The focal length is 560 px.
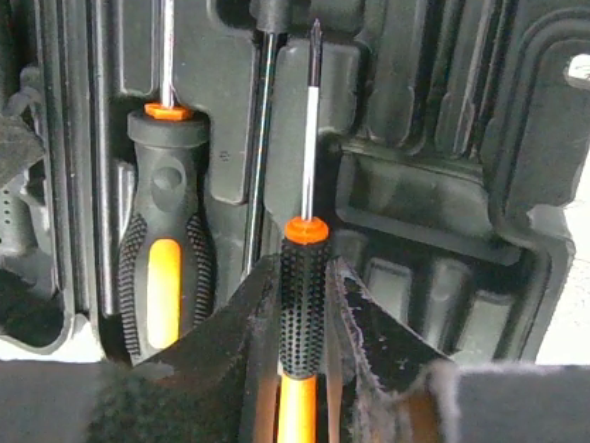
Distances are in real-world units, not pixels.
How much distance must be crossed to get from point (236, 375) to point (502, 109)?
0.087 m

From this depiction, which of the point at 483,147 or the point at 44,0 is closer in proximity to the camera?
the point at 483,147

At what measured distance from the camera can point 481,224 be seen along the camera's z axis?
0.151 metres

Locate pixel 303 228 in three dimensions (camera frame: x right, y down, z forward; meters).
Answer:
(0.002, 0.002, 0.140)

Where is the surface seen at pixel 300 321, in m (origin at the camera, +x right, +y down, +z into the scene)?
(0.002, 0.026, 0.148)

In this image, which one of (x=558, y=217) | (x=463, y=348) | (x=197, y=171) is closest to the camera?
(x=558, y=217)

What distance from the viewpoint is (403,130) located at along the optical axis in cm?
13.8

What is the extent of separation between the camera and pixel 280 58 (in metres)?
0.147

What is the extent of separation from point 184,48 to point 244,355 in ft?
0.347

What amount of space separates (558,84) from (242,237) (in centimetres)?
10.6

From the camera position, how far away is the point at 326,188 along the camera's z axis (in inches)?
6.14

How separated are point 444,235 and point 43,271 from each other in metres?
0.183

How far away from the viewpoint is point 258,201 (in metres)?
0.165

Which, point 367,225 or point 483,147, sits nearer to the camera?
point 483,147

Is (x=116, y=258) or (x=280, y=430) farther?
(x=116, y=258)

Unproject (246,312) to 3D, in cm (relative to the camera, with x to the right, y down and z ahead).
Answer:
(-0.9, 1.7, 10.2)

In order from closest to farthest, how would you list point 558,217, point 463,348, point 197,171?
1. point 558,217
2. point 463,348
3. point 197,171

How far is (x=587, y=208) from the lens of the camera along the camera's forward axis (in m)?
0.148

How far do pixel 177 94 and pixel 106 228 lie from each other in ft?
0.185

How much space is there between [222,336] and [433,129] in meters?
0.080

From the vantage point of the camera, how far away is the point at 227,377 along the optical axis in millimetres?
72

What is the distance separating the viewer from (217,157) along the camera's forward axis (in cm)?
16.6

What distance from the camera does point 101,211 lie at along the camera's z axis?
0.189 m
